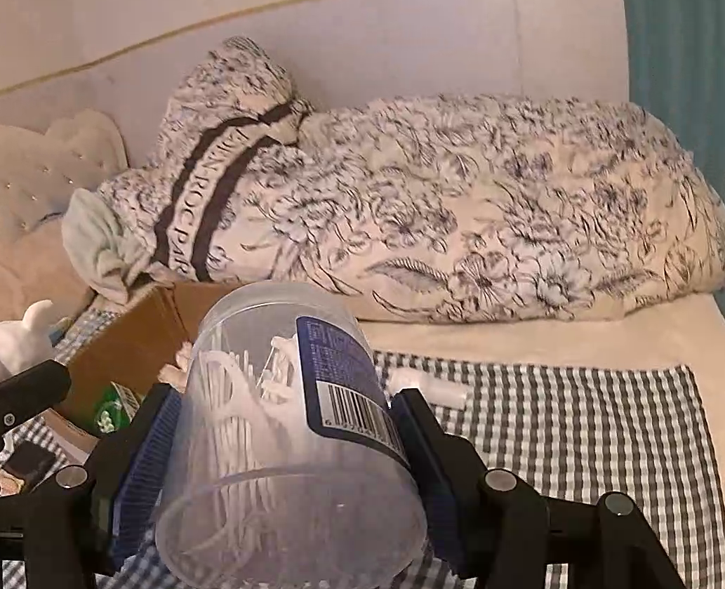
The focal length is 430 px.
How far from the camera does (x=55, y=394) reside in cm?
14.2

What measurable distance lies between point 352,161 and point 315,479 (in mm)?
710

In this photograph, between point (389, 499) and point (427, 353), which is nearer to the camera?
point (389, 499)

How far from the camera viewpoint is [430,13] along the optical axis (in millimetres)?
1050

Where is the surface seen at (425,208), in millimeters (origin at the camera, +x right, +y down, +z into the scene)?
(101, -132, 665)

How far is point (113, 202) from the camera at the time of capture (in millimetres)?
794

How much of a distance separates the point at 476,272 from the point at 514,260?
0.205ft

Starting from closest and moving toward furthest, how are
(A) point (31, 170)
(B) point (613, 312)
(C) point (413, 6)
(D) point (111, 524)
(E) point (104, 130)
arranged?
(D) point (111, 524) → (B) point (613, 312) → (C) point (413, 6) → (A) point (31, 170) → (E) point (104, 130)

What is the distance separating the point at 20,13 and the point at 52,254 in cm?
130.3

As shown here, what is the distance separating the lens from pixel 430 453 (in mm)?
89

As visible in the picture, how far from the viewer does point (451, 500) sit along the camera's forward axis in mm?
76

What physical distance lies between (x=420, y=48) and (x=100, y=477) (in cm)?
131.2

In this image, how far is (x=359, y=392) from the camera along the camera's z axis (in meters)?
0.100

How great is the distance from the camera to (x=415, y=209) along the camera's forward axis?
0.663m

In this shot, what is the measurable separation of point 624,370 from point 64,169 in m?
1.829

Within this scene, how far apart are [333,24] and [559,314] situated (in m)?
1.070

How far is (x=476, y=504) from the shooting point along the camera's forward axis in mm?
74

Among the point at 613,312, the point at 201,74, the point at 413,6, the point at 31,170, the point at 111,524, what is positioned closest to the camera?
the point at 111,524

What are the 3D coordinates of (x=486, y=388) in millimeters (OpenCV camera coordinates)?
(165, 121, 543)

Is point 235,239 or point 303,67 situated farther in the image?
point 303,67

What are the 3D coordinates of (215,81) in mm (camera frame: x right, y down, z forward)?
(-348, -531, 939)

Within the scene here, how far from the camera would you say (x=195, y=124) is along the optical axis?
0.824 meters

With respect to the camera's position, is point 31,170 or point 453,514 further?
point 31,170
